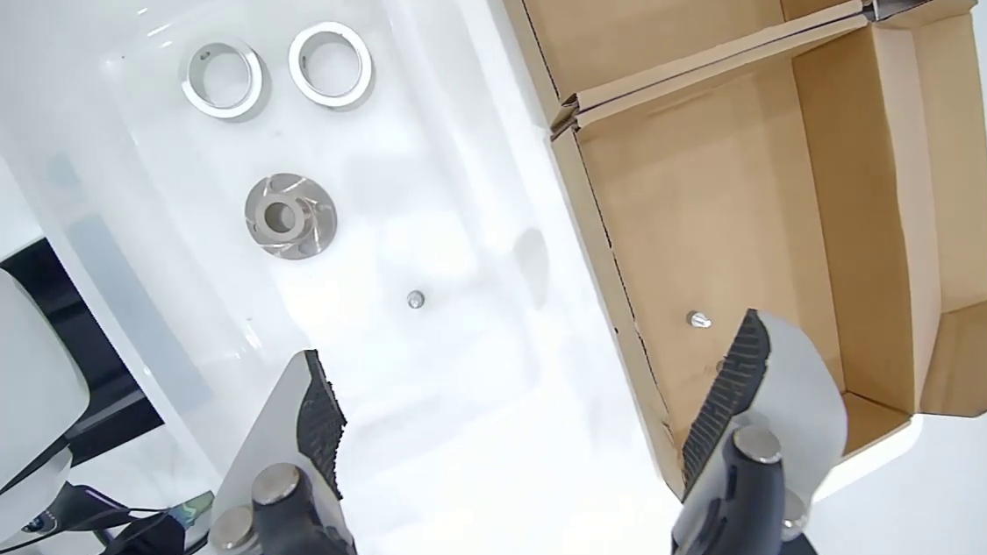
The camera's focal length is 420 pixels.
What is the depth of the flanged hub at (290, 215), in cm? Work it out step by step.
Physical size ≈ 5.4 cm
Edge pixels: (277, 256), (303, 177)
Size in the image = sqrt((303 - 277)^2 + (256 - 177)^2) = 83 px
Depth = focal length * physical size / size in the image = 420 * 5.4 / 83 = 27.3 cm
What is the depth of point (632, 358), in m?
0.326
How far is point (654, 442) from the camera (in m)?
0.376
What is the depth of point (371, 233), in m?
0.297
